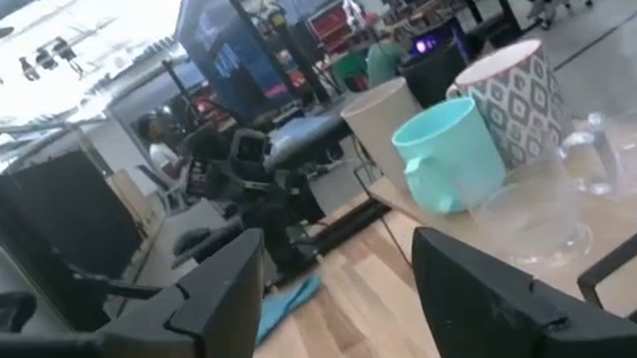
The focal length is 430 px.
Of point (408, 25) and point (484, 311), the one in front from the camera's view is point (484, 311).
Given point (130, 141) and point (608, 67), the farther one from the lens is point (130, 141).
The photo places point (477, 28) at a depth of 4.71 m.
